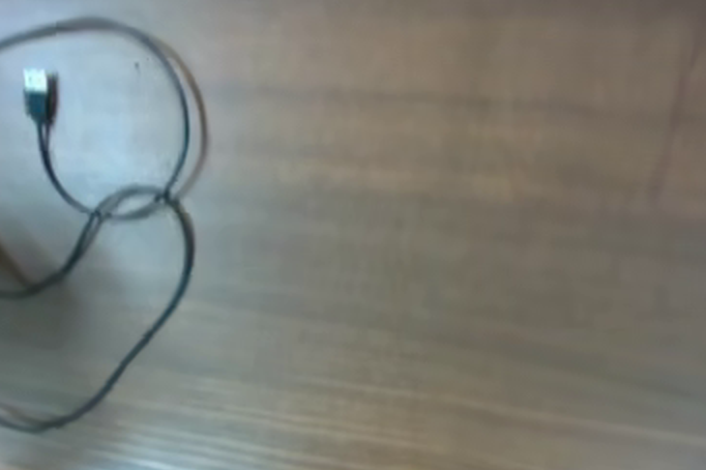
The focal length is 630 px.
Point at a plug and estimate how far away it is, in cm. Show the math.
Position in the image: (39, 80)
Edge pixels: (40, 70), (40, 126)
Size in the image = 126 - 70 = 56 px
True size ≈ 3.7 cm
Depth = focal length × true size / size in the image = 630 × 3.7 / 56 = 41.6 cm
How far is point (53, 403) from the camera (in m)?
0.450
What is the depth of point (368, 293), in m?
0.381
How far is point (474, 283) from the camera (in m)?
0.364
